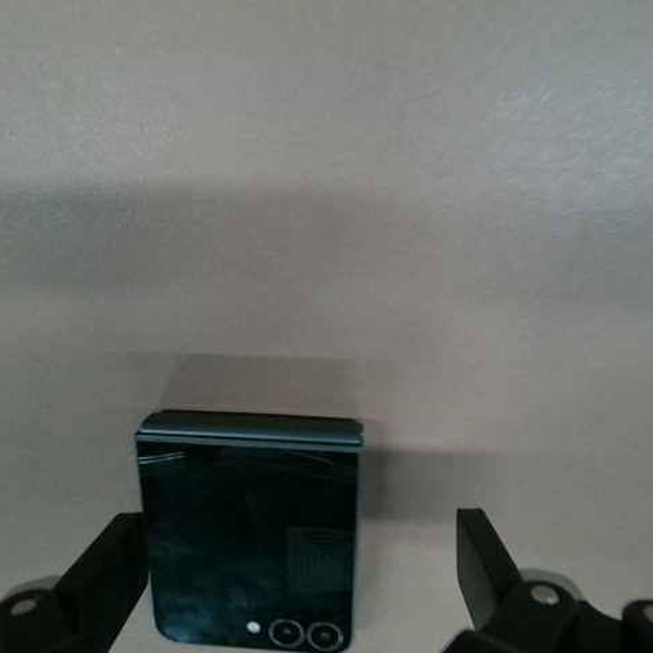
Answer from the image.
Does the end effector need a leftward or rightward shift to align with the phone at (x=249, y=495)?

left

wrist view, how much up or down to line the jaws with the phone at (x=249, y=495)?

up 9 millimetres

